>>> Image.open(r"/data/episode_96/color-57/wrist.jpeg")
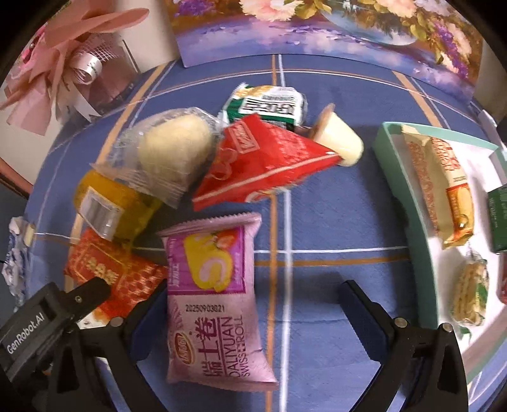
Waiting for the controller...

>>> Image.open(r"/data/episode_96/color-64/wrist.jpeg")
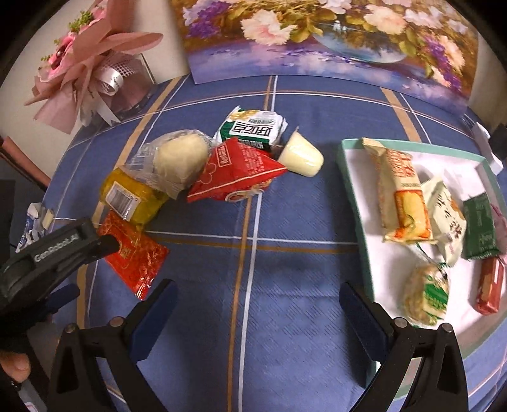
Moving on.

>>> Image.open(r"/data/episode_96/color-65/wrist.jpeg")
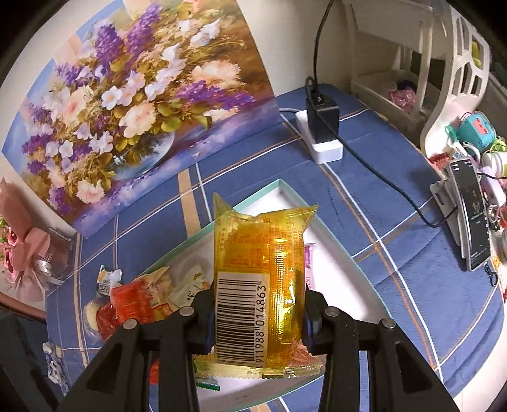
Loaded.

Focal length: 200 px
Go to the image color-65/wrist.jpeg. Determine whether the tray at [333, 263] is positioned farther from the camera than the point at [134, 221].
No
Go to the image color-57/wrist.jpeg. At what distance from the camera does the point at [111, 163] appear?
Approx. 9.8 cm
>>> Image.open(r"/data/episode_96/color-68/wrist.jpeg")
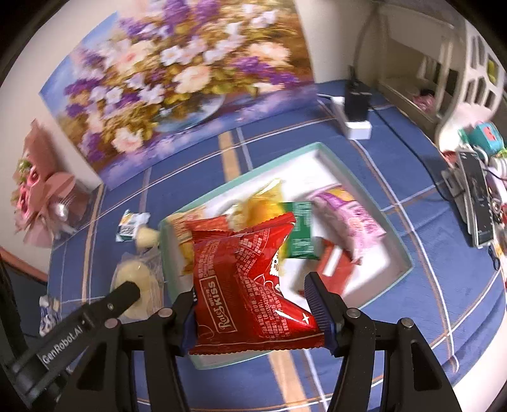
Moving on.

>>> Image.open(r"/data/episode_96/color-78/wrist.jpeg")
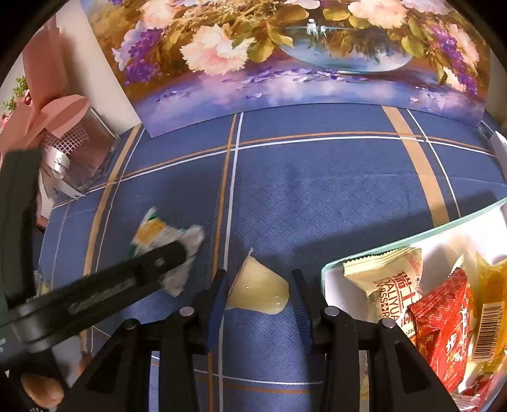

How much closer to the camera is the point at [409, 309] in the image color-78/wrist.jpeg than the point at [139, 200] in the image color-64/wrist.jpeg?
8.3 cm
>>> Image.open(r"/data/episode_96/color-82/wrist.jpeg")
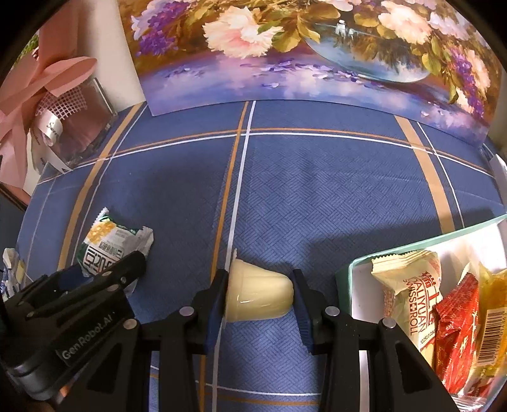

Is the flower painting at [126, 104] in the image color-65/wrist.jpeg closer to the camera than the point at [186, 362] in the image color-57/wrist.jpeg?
No
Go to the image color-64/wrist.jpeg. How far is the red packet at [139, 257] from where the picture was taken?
Approx. 16.8 cm
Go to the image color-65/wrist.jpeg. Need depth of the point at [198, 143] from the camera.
Approx. 33.8 cm
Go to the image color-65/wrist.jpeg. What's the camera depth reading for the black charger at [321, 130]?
Approx. 24.6 cm
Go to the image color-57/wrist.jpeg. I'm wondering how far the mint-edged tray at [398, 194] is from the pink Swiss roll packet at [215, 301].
Approx. 13.8 cm
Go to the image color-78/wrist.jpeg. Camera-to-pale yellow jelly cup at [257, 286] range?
Approx. 10.7 cm
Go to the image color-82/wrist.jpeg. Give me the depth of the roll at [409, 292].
Approx. 7.3 cm
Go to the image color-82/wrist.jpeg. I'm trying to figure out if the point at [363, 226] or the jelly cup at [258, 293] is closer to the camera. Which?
The jelly cup at [258, 293]
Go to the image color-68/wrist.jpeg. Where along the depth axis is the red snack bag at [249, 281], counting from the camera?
Approx. 8.8 cm
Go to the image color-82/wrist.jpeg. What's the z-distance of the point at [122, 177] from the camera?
Approx. 19.0 cm
